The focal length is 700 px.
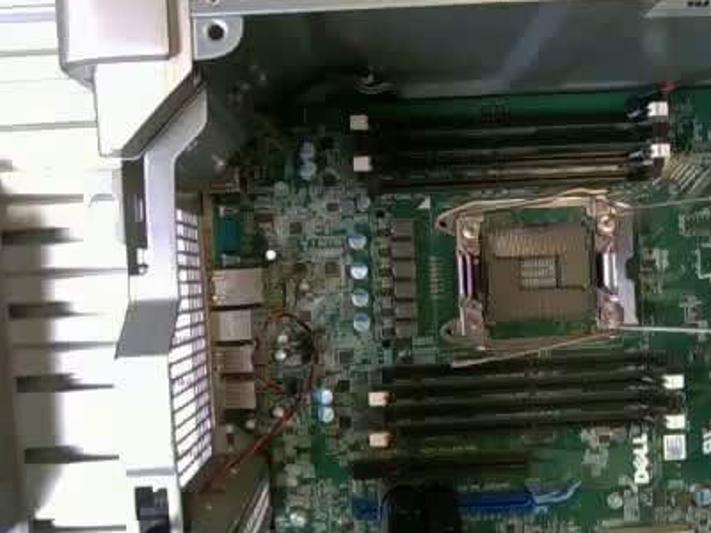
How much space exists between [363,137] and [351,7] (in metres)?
0.137

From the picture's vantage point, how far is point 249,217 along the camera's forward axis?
360 mm

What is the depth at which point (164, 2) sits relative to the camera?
0.211m

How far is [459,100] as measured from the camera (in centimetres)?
35.9

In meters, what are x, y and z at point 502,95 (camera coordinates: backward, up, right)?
(-0.358, 0.087, 0.074)

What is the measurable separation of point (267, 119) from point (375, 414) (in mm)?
158

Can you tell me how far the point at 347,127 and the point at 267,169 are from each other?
0.151ft

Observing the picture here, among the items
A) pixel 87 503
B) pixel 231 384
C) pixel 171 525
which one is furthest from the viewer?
pixel 87 503

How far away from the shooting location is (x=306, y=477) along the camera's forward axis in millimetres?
357

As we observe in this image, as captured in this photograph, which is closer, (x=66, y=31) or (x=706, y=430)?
(x=66, y=31)

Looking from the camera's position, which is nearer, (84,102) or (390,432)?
(390,432)

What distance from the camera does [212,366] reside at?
327mm

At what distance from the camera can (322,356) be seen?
357mm

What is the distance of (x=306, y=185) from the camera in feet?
1.180

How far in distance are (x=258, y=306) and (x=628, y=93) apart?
0.710ft

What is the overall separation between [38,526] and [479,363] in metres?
0.255

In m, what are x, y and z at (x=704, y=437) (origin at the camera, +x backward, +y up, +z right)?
(-0.355, -0.089, 0.181)

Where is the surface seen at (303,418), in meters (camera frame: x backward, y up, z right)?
(-0.357, -0.078, -0.027)

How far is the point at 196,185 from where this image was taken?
0.284m

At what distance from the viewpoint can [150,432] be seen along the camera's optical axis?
0.207 m

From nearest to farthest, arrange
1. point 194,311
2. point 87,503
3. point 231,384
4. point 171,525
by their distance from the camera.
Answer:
point 171,525 < point 194,311 < point 231,384 < point 87,503

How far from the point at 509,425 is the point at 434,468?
0.044m

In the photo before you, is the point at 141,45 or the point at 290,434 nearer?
the point at 141,45
